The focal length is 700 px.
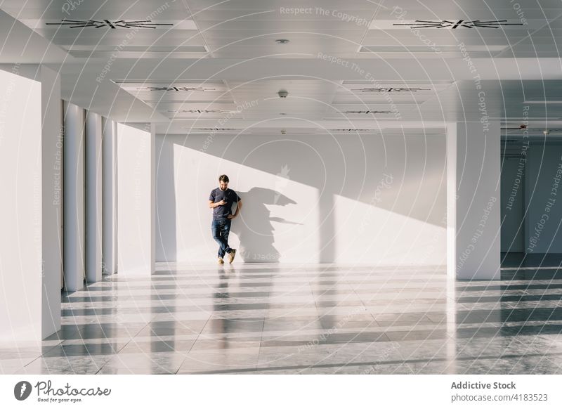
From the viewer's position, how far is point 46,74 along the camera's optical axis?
8.32 metres

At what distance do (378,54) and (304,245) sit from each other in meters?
11.3

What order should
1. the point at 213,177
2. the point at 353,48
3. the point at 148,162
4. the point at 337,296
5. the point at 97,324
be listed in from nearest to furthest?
the point at 353,48 → the point at 97,324 → the point at 337,296 → the point at 148,162 → the point at 213,177

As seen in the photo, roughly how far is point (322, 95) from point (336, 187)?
7.92 meters

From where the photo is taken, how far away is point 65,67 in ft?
28.5

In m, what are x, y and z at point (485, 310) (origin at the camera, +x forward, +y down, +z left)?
(10.40, 1.58, -3.06)

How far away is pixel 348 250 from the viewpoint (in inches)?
752

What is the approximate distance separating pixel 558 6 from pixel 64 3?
162 inches

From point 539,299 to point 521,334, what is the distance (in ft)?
11.4

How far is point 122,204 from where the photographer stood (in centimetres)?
1548

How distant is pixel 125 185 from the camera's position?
610 inches

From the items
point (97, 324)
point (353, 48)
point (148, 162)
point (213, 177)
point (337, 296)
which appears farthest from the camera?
point (213, 177)

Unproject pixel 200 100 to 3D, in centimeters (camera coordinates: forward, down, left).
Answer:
(1206, -179, 139)

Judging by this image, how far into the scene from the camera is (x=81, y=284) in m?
13.3

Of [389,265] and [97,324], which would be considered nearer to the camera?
[97,324]

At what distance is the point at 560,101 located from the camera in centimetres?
1219

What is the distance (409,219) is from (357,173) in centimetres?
193

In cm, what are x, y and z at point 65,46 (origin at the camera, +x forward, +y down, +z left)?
(751, -171, 232)

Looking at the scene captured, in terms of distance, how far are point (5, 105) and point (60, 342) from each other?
284 centimetres

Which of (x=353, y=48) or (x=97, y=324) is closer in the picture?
(x=353, y=48)

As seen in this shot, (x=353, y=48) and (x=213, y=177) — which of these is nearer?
(x=353, y=48)

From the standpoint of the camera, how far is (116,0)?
573 centimetres

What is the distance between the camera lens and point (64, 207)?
42.8ft
